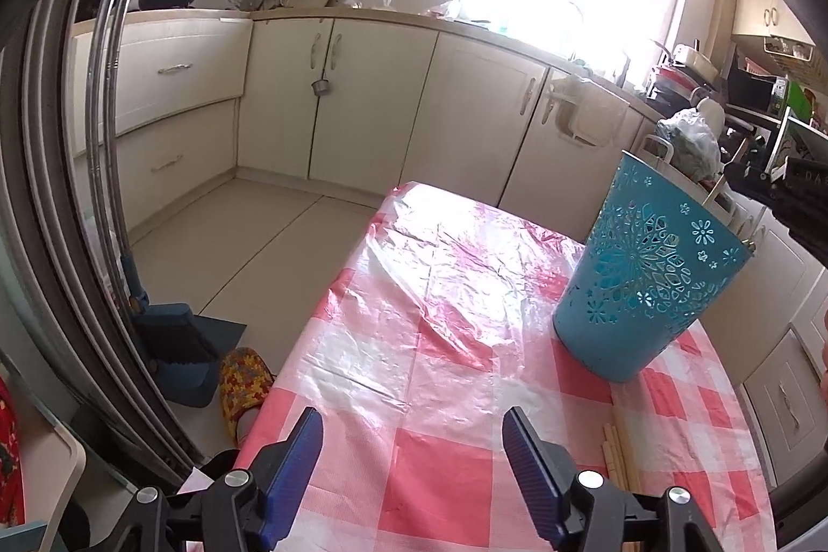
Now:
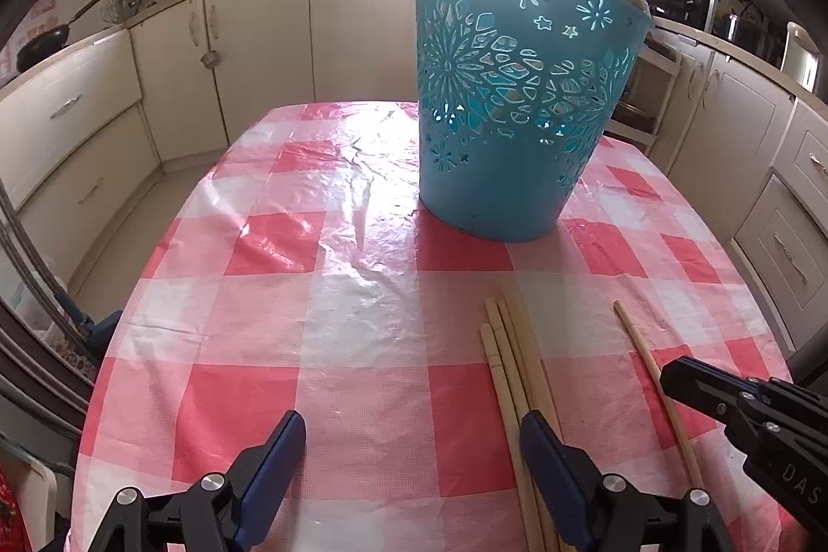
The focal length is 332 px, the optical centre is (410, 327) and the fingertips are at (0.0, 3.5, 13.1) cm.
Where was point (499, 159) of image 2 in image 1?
[635, 328]
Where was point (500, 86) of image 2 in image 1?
[660, 285]
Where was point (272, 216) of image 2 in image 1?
[446, 307]
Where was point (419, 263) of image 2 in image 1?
[560, 385]
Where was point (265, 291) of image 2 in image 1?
[456, 378]
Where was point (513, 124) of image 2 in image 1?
[656, 311]
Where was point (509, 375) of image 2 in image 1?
[619, 477]
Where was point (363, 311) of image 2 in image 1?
[530, 416]
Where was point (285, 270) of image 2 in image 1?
[469, 365]
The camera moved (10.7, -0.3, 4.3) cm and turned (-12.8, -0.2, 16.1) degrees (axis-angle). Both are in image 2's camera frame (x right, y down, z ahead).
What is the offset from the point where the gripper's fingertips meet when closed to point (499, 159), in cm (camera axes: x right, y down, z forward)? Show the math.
Same point in image 1: (635, 328)
Lens distortion: too large to triangulate
Depth by eye ≈ 14.6 cm
Right of the camera ≈ 4.4 cm
Down from the camera ≈ -8.4 cm
From the fingertips = (right, down, depth) - fingertips = (4.4, -8.4, 14.6) - (0.0, 3.5, 13.1) = (4.4, -11.9, 1.5) cm
Between the fingers? no
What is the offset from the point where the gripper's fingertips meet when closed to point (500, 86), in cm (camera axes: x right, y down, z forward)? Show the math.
Same point in image 1: (660, 285)
Lens distortion: too large to triangulate
Depth by eye ≈ 11.3 cm
Right of the camera ≈ 3.9 cm
Down from the camera ≈ -10.6 cm
From the fingertips = (right, down, depth) - fingertips = (3.9, -10.6, 11.3) - (0.0, 3.5, 13.1) = (3.9, -14.1, -1.8) cm
Between the fingers? no
